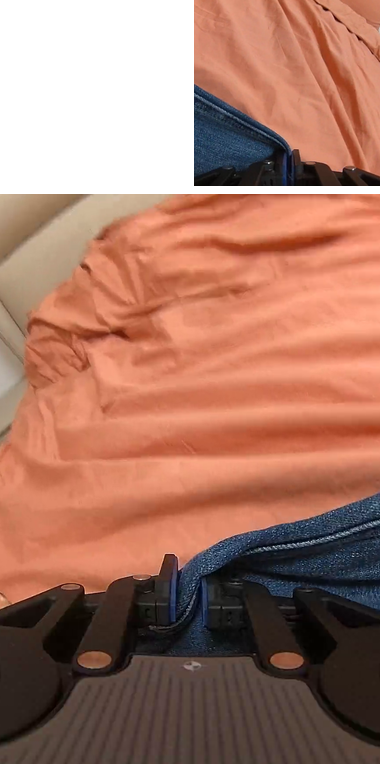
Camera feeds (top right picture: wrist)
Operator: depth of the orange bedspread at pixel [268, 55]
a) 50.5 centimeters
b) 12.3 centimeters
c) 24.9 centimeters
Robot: c) 24.9 centimeters
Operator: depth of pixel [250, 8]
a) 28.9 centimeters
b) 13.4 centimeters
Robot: a) 28.9 centimeters
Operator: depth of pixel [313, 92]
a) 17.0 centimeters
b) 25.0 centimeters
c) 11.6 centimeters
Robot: b) 25.0 centimeters
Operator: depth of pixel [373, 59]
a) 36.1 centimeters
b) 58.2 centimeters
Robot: b) 58.2 centimeters
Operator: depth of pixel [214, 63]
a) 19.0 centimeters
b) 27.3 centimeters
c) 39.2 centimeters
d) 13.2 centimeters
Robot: a) 19.0 centimeters
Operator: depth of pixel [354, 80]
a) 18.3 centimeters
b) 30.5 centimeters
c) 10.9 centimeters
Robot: b) 30.5 centimeters
